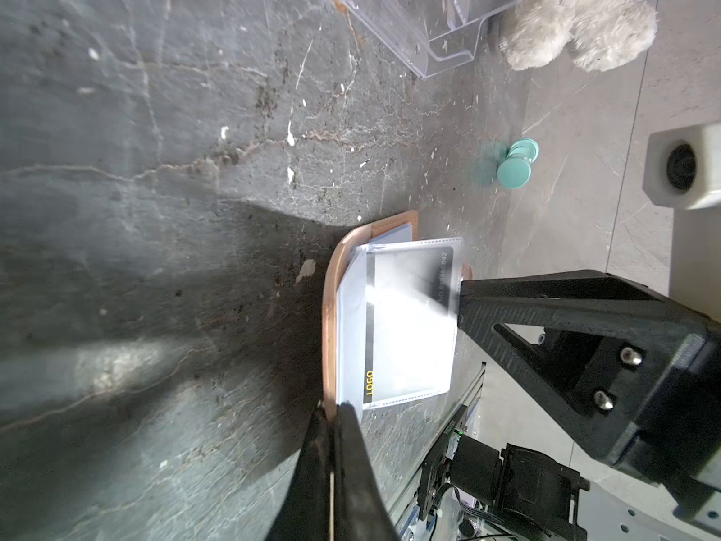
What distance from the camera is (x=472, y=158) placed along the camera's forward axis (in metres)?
0.343

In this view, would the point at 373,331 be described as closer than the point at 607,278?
Yes

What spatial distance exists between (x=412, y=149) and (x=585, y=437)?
169 millimetres

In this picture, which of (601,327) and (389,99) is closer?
(601,327)

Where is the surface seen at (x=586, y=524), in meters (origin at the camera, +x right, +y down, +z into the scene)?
(0.236, 0.250, 0.355)

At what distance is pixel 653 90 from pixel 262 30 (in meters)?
0.796

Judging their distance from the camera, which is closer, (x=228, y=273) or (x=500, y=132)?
(x=228, y=273)

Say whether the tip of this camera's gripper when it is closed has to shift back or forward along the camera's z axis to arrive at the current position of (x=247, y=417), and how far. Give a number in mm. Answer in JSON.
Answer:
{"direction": "forward", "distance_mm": 21}

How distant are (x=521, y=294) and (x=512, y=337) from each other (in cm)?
2.3

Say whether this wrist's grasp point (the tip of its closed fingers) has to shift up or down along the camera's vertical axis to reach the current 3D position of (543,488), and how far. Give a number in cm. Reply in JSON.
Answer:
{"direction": "down", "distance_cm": 18.4}

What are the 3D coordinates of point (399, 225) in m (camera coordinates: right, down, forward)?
(0.024, -0.028, 0.195)

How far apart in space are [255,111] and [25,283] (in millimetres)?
73

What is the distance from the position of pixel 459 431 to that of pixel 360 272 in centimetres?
40.9

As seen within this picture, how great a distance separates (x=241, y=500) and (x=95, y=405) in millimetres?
77

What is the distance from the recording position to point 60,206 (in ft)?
0.193

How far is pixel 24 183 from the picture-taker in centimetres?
5.4

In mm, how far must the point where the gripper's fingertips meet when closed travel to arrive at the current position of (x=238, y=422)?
42

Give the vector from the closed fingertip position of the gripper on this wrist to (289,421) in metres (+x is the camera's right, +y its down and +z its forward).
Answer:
(-0.024, 0.018, 0.044)

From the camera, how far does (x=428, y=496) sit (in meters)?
0.383

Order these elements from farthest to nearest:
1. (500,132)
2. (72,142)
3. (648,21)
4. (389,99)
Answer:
(500,132) → (648,21) → (389,99) → (72,142)

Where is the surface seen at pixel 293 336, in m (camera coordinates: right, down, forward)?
(-0.030, 0.027, 0.132)

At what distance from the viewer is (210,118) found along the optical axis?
8.3 centimetres

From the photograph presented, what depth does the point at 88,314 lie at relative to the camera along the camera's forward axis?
0.219ft

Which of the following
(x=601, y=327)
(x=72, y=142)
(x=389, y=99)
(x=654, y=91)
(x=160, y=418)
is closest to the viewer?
(x=72, y=142)

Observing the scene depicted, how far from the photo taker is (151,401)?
83mm

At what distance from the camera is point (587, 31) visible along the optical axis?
1.139 ft

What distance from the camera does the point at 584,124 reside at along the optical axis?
64.4 centimetres
